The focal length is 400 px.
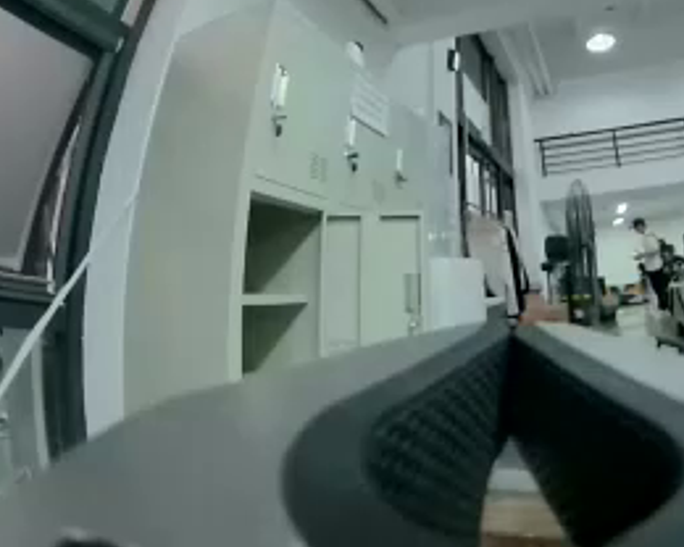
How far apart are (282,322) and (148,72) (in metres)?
0.836

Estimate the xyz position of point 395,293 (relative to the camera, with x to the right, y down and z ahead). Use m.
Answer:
(0.127, 0.050, 1.012)

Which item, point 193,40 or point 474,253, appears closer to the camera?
point 193,40

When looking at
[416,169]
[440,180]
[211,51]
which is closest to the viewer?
[211,51]

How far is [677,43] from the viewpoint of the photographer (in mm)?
2871

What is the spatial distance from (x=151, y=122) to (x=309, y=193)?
0.518 meters

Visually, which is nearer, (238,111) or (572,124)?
(238,111)

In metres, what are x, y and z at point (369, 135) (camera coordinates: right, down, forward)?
(0.068, -0.417, 1.206)

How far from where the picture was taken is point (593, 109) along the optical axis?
387.0 cm

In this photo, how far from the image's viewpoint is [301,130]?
96.5cm

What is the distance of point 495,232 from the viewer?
3084 millimetres

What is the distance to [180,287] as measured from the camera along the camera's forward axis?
92.9 centimetres

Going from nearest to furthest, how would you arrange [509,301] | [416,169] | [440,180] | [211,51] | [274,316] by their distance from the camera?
[211,51] → [274,316] → [416,169] → [440,180] → [509,301]

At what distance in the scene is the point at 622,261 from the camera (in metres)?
4.131

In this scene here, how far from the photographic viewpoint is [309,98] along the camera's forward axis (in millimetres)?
974

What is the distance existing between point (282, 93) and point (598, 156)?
441.3cm

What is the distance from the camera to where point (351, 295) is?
1044 mm

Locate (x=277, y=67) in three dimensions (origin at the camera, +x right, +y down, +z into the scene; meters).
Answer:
(-0.176, -0.454, 0.879)

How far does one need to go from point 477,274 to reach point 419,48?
5.629ft

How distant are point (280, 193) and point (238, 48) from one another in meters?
0.363

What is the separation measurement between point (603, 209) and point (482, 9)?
360.4cm

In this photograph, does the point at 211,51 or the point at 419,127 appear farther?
the point at 419,127

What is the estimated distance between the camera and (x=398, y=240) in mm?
1012
